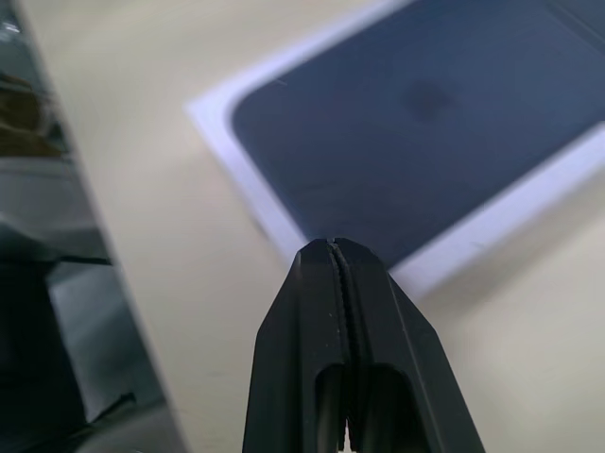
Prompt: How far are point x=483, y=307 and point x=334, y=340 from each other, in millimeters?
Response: 69 millimeters

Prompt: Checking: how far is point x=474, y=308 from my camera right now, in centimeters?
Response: 11.0 centimeters

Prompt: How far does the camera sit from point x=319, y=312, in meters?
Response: 0.066 meters

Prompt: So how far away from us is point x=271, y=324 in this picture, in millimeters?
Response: 66 millimeters

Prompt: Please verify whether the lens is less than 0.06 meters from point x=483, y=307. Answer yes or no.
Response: no

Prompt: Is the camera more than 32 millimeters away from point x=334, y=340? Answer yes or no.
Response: yes

